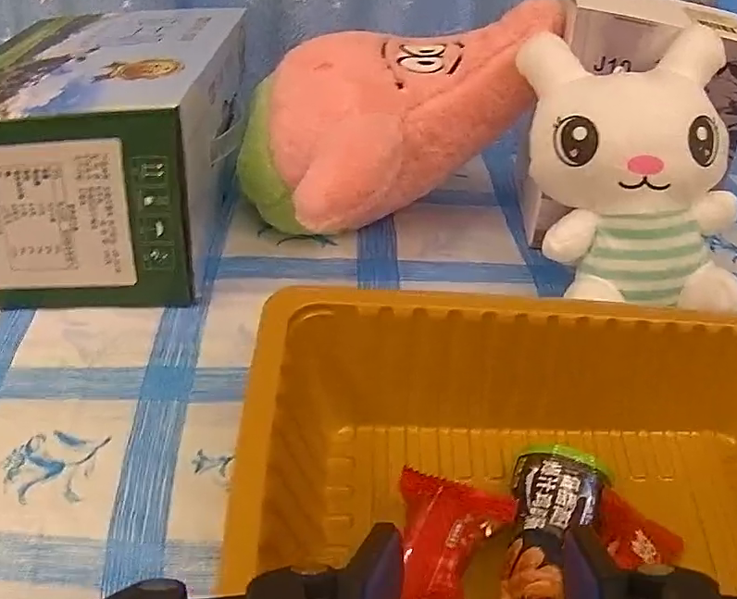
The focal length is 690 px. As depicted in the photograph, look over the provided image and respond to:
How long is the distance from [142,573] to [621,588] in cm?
23.7

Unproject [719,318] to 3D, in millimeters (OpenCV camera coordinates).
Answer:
(174, 7, 313)

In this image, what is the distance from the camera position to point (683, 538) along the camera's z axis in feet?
0.942

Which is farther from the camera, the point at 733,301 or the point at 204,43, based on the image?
the point at 204,43

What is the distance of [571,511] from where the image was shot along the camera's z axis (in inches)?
10.67

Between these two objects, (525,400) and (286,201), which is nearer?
(525,400)

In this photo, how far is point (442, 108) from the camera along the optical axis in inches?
17.41

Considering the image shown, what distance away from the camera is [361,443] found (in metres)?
0.330

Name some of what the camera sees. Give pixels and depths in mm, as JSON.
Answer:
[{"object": "orange plastic tray", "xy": [533, 361], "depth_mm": 319}]

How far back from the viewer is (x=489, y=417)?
0.335m

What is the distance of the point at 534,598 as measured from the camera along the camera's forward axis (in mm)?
241

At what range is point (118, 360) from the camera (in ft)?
1.234

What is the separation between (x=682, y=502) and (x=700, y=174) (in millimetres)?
188

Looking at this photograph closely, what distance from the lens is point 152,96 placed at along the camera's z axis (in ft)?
1.182

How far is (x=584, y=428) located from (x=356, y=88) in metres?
0.255

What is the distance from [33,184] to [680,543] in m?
0.390

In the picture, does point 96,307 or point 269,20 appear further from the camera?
point 269,20

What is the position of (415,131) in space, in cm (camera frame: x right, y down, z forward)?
(2.8, -11.0, 44.3)
